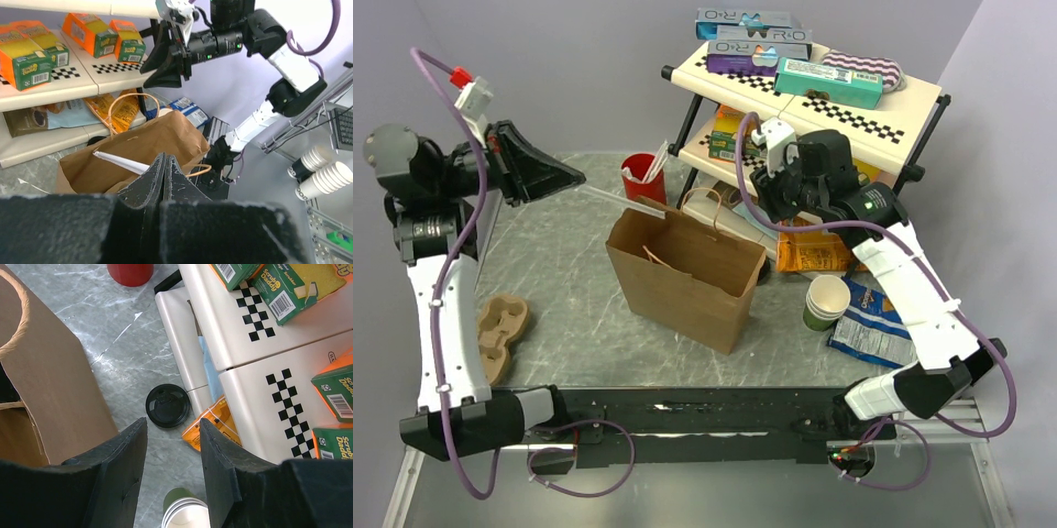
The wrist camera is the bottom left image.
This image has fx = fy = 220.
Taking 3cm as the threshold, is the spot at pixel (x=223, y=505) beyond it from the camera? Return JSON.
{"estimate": true}
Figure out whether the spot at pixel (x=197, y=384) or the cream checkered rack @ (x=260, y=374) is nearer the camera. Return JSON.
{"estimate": "cream checkered rack @ (x=260, y=374)"}
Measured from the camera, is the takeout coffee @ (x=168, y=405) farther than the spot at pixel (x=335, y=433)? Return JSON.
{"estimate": true}
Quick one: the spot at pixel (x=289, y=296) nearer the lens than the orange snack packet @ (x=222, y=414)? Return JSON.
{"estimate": true}
